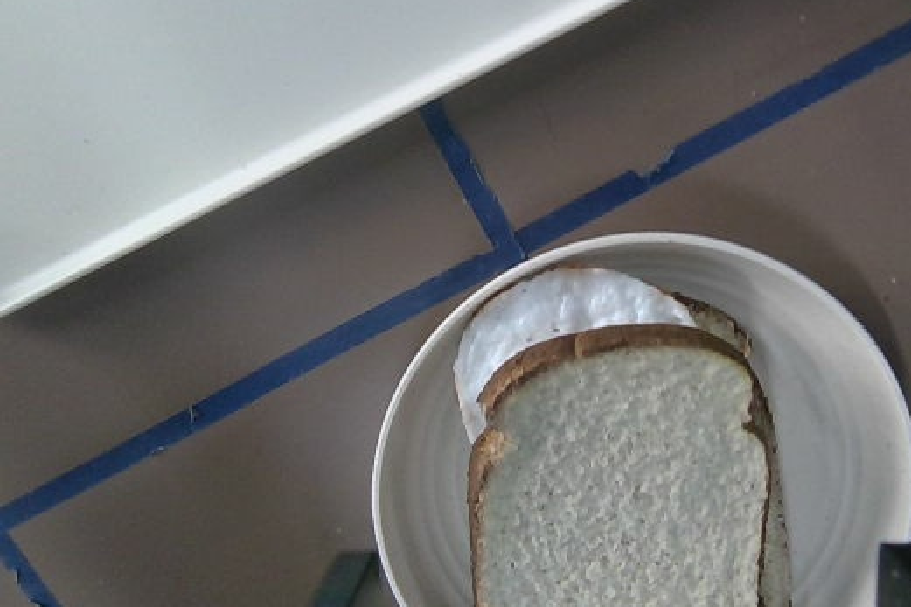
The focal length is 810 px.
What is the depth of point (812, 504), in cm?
31.4
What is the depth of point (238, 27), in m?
0.282
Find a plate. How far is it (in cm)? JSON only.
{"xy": [845, 429], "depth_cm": 30.2}
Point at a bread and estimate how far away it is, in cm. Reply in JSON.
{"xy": [619, 485], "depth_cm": 27.5}
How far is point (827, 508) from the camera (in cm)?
31.3
